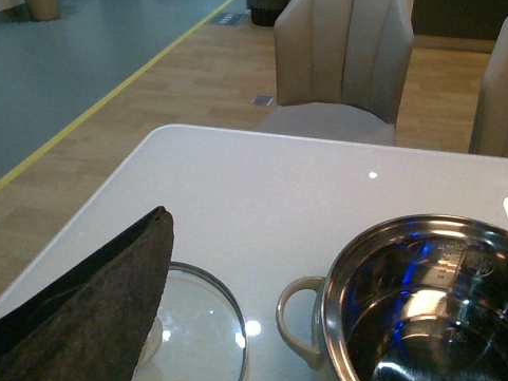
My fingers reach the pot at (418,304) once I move 10.5 centimetres right, 28.9 centimetres down and 20.5 centimetres forward.
